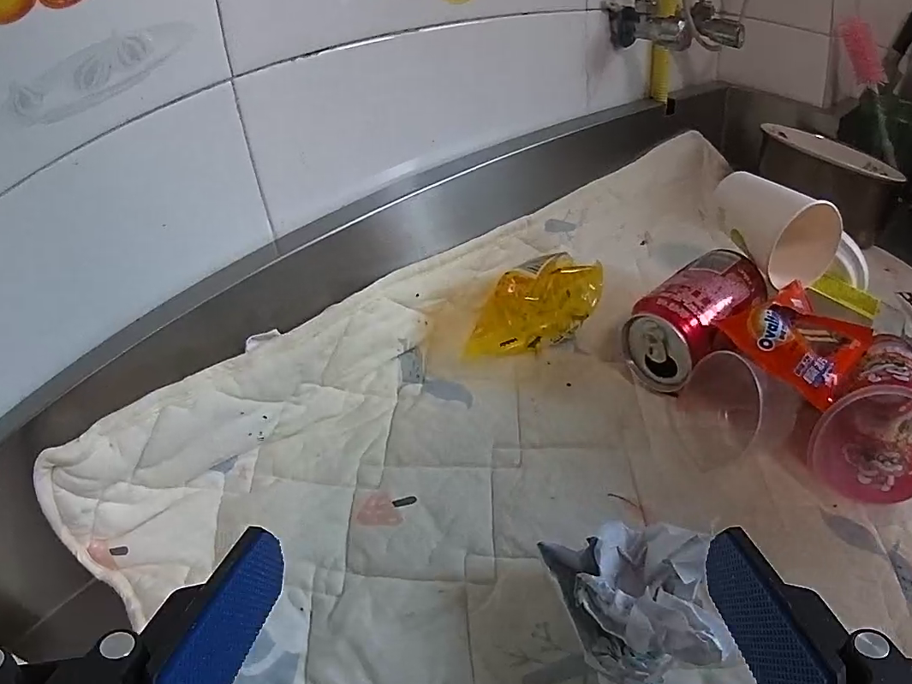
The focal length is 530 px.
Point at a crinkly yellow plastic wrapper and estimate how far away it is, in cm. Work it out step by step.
Position in the image: (538, 306)
Endpoints: (514, 268), (546, 343)
Apparent size = sqrt((546 - 514)^2 + (343 - 268)^2) = 82 px
Actual size: about 5.7 cm
Distance = focal length * actual size / apparent size = 530 * 5.7 / 82 = 36.8 cm
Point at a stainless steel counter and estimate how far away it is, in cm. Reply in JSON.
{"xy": [340, 223], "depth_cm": 31.0}
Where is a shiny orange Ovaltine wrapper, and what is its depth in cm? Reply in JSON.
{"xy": [807, 345], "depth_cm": 27.5}
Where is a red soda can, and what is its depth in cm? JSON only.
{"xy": [696, 328], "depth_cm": 29.5}
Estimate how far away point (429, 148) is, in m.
0.354
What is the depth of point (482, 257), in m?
0.399
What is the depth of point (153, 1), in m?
0.170
